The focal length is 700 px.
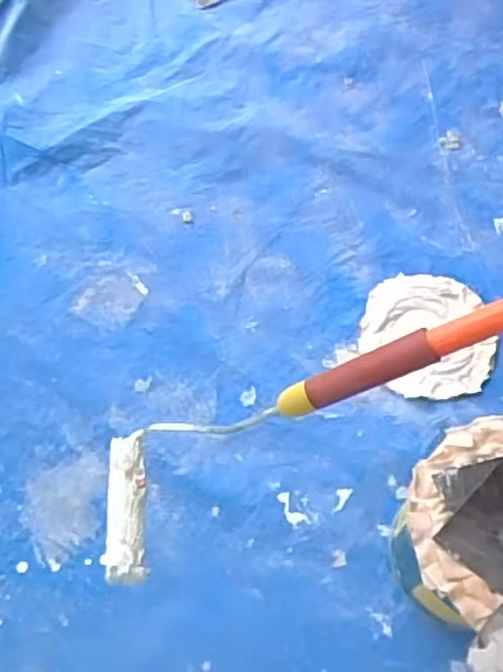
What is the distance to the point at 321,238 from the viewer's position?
1.016 m

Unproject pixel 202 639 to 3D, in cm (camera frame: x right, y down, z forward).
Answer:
(-5.4, 33.8, 81.5)

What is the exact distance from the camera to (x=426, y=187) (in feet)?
3.407

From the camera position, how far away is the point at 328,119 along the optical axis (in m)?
1.096

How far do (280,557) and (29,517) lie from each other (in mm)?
311

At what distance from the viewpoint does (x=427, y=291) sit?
94.6 cm

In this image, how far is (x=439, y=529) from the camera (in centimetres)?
64.5

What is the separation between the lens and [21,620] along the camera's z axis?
83.5cm

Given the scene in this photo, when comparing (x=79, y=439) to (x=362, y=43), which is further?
(x=362, y=43)

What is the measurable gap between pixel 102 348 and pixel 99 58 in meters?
0.541

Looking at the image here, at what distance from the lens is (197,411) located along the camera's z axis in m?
0.926

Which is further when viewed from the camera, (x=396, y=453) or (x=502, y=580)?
(x=396, y=453)

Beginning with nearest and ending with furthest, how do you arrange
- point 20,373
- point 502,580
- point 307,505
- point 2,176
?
point 502,580, point 307,505, point 20,373, point 2,176

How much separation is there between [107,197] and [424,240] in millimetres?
485

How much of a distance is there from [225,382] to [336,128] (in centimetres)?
45.1

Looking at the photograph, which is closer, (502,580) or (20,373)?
(502,580)

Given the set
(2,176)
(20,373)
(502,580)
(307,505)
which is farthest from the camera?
(2,176)

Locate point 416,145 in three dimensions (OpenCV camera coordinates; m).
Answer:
(0.261, -0.302, 1.072)

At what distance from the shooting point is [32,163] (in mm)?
1085

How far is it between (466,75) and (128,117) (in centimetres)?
56.2

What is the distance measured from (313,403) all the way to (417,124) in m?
0.738

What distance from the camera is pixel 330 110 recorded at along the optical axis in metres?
1.103

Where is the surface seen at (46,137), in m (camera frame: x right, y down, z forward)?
(-0.328, -0.318, 1.100)
